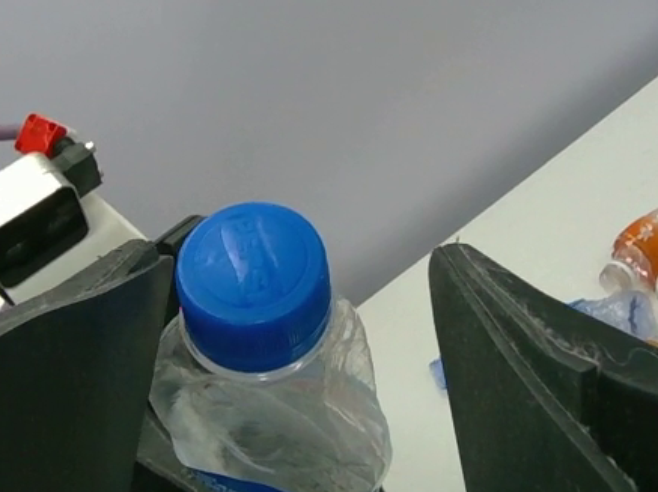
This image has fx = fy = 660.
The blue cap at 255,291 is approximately 0.029 m in width.
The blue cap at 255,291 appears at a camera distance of 0.123 m.
